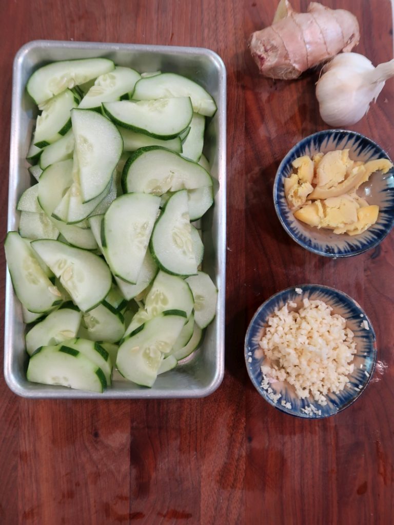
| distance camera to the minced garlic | 42.6 cm |
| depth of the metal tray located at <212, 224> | 43.6 cm |
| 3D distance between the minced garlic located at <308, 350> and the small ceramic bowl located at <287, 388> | 3.6 cm |
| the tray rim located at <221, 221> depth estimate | 42.7 cm |
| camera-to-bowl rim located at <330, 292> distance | 44.2 cm |
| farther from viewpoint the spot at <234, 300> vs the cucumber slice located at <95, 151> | the spot at <234, 300> |
